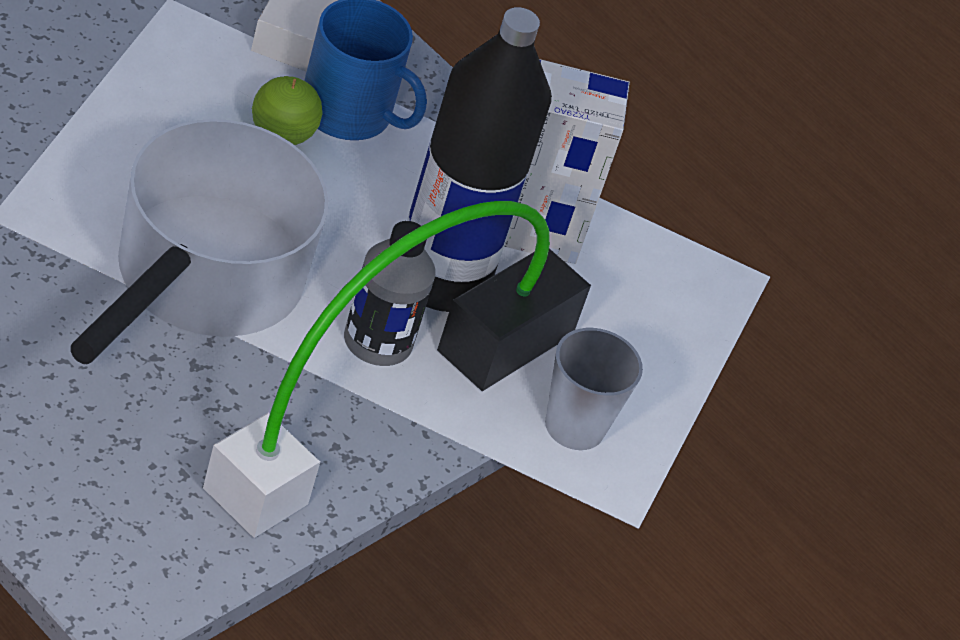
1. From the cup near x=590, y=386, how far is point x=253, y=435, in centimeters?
Roughly 33 cm.
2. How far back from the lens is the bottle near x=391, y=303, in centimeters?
Looks like 270 cm.
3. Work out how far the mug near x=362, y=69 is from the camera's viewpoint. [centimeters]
The mug near x=362, y=69 sits about 287 cm away.
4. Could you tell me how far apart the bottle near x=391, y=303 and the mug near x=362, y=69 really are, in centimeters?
27 cm
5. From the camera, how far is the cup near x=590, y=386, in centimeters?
276 cm, roughly.
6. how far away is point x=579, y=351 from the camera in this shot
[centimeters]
Maybe 273 cm.
